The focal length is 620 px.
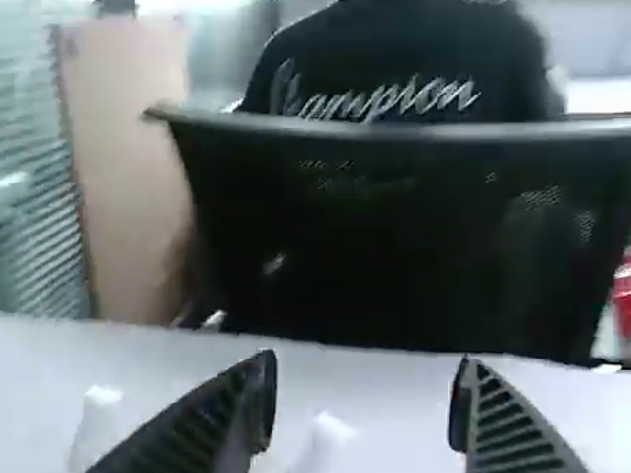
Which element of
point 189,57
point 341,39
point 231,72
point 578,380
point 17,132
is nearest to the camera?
point 578,380

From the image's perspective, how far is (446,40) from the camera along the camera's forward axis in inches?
29.49

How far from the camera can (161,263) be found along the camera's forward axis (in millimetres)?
1356

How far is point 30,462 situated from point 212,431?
1.324ft

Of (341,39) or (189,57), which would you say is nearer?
(341,39)

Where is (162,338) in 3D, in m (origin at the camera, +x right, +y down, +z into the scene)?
(-0.144, 0.097, 0.581)

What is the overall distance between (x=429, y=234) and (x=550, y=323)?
0.163 metres

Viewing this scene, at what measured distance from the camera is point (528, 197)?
538 millimetres

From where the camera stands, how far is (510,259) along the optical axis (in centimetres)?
57.9

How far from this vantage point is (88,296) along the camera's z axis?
1162mm

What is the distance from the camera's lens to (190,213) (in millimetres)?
1474

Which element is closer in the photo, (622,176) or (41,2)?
(622,176)

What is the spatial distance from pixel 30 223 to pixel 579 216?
85.1 centimetres

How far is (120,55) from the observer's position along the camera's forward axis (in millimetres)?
1189

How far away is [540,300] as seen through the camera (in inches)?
23.82

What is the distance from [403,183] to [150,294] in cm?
88.5

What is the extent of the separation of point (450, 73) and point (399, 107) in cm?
7.1

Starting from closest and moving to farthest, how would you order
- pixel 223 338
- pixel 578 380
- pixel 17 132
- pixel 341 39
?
pixel 578 380 < pixel 223 338 < pixel 341 39 < pixel 17 132

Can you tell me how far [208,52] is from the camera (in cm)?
159.7

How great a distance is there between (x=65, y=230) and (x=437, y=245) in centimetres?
75.3

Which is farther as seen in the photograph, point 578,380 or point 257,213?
point 257,213

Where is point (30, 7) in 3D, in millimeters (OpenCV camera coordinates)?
(-448, -360, 1006)

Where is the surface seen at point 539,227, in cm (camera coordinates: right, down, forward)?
(20.0, -0.8, 55.5)
